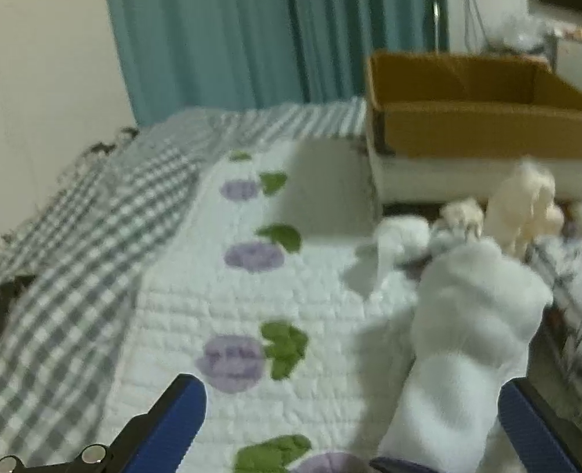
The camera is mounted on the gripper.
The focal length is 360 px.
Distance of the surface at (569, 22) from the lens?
Its depth is about 130.2 cm.
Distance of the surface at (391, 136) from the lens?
Its depth is about 23.3 cm.
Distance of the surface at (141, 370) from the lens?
Its depth is about 19.8 cm.
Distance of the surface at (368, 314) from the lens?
Its depth is about 21.6 cm.
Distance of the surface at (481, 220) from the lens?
Its depth is about 23.6 cm.
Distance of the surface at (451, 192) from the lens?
Its depth is about 25.0 cm.
